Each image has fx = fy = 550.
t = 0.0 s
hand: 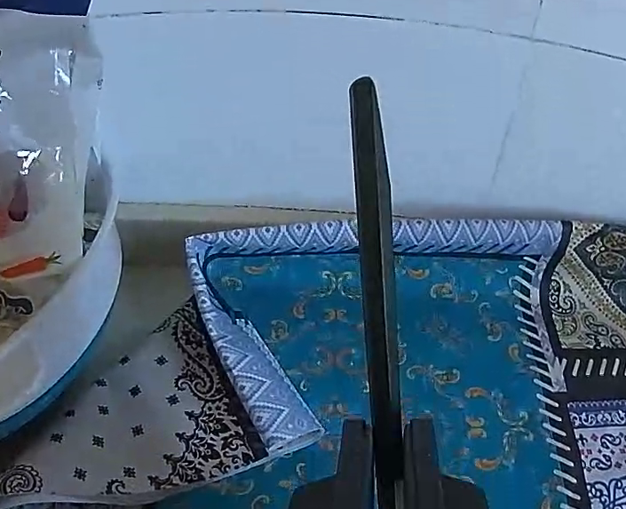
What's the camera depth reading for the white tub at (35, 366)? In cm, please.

20.5

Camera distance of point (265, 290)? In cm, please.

34.9

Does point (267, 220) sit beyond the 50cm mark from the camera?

no

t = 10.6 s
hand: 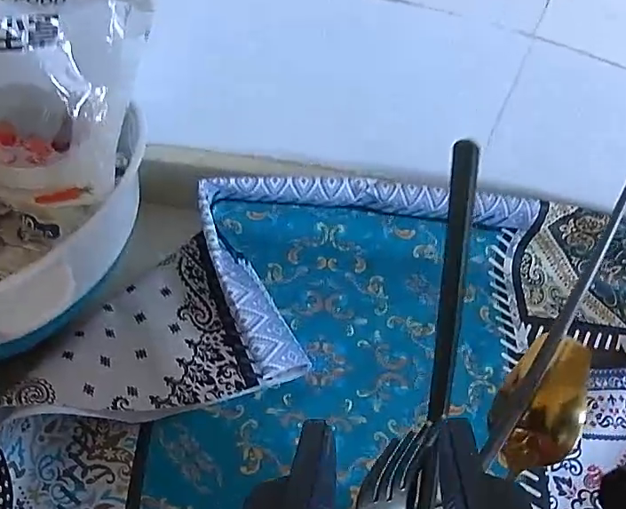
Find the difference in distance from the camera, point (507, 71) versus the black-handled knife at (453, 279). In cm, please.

15.1

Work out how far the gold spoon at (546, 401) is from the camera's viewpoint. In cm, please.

16.7

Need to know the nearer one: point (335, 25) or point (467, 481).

point (467, 481)

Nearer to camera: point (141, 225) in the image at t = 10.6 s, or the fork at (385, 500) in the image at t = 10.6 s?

fork at (385, 500) in the image at t = 10.6 s

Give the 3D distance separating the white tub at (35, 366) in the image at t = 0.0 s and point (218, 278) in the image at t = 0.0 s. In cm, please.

15.0

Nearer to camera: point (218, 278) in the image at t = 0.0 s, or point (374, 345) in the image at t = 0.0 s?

point (374, 345) in the image at t = 0.0 s

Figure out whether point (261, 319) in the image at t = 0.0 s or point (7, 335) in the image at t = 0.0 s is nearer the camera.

point (7, 335) in the image at t = 0.0 s

